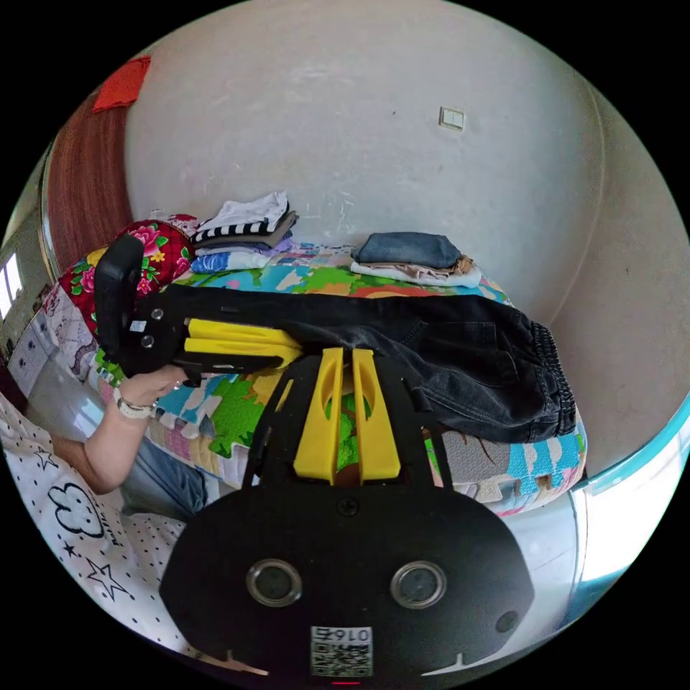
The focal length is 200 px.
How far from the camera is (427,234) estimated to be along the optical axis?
83.6cm

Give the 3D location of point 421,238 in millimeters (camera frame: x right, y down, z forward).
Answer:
(335, -505, 795)

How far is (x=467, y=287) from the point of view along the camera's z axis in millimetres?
706

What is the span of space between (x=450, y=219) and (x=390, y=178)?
1.236 ft

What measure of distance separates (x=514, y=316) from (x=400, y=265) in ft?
1.500

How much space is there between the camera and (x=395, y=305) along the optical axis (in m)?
0.490

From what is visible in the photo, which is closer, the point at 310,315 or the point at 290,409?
the point at 290,409

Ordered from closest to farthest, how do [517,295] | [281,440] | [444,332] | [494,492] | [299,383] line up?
[281,440] → [299,383] → [494,492] → [444,332] → [517,295]

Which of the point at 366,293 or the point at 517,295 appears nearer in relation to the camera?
the point at 366,293

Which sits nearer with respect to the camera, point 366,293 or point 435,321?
point 435,321

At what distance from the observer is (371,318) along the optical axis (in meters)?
0.489

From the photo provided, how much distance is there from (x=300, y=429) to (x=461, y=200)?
4.027 ft

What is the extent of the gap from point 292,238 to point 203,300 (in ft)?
2.270

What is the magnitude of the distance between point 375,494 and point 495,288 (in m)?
1.036

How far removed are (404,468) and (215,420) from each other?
367 mm

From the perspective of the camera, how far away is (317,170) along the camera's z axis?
0.769 m

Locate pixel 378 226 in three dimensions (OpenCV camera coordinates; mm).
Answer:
(166, -664, 955)

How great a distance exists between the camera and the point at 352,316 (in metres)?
0.497

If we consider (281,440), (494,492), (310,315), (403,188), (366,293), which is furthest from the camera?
(403,188)

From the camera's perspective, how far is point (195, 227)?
2.836ft

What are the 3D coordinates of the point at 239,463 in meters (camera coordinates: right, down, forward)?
(-0.184, 0.191, 0.285)

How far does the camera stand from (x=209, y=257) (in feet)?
2.497

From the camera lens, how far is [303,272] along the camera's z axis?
2.538 feet
